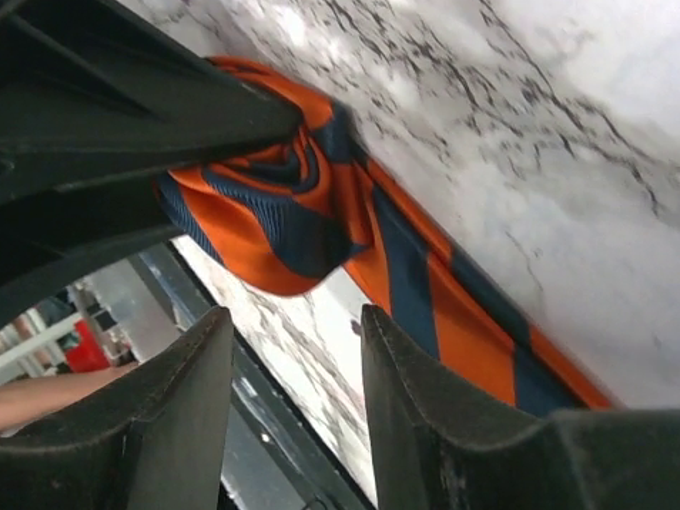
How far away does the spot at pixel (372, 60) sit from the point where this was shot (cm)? around 13.6 cm
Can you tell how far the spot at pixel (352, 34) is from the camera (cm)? around 13.6 cm
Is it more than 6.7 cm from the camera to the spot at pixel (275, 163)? yes
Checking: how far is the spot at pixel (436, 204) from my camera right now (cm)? around 14.6 cm
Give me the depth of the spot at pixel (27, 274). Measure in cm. around 16.0 cm
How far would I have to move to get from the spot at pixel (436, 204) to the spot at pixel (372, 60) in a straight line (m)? around 0.040 m
